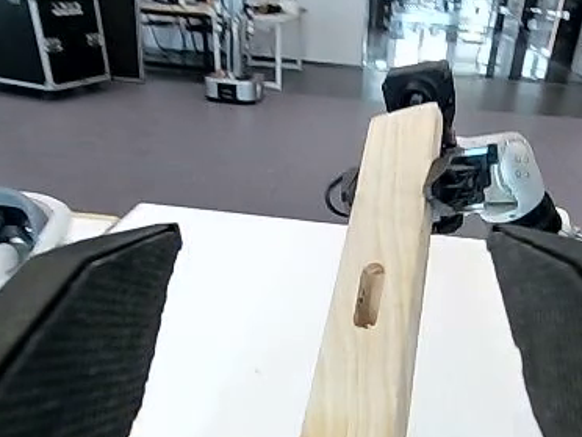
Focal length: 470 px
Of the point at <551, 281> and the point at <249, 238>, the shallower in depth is the point at <551, 281>.
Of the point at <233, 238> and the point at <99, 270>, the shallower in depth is the point at <99, 270>.
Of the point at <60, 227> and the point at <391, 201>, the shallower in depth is the point at <391, 201>.
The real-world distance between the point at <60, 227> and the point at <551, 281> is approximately 0.78 meters.
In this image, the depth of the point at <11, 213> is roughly 0.75 meters.
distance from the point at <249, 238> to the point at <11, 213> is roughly 0.36 meters
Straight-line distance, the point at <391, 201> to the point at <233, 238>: 0.59 meters.
